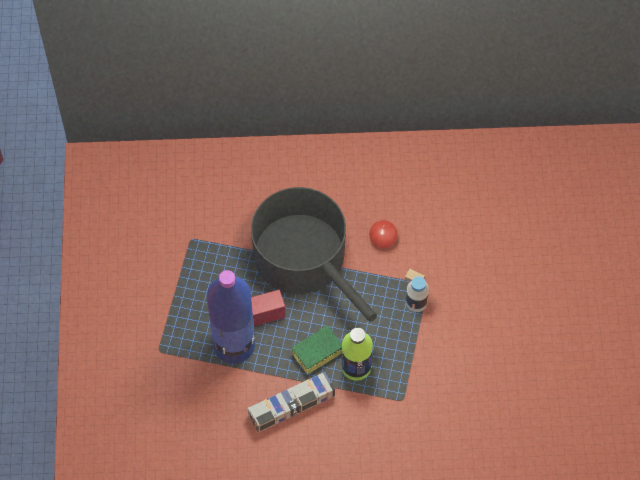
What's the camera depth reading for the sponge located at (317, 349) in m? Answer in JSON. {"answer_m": 3.64}
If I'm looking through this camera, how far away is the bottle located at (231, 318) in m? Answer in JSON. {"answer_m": 3.47}
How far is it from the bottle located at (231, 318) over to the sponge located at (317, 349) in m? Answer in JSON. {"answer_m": 0.25}
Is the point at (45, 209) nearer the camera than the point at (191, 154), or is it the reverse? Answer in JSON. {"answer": "point at (191, 154)"}
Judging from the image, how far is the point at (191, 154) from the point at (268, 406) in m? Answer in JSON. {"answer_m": 0.65}
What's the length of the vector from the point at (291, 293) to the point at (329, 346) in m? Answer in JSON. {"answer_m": 0.16}
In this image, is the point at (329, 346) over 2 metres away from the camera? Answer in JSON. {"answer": true}
